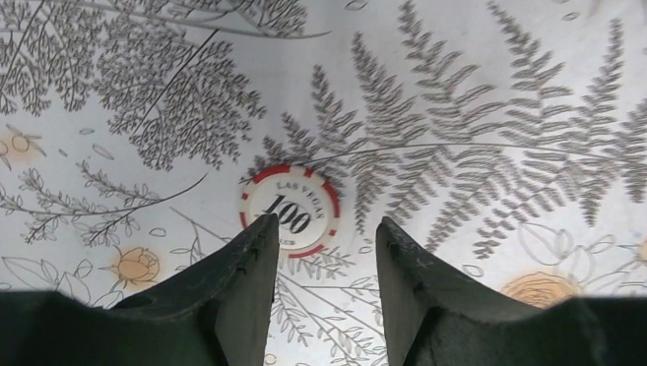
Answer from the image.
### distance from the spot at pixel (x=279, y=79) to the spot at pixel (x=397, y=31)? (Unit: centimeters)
4.5 cm.

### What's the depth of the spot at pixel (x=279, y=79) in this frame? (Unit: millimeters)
153 mm.

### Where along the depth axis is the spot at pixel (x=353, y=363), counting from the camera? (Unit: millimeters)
199 mm.

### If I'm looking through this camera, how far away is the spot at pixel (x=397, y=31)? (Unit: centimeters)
14.5 cm.

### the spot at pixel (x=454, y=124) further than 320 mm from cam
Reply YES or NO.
NO.

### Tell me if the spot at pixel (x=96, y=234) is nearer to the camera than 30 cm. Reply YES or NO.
YES.

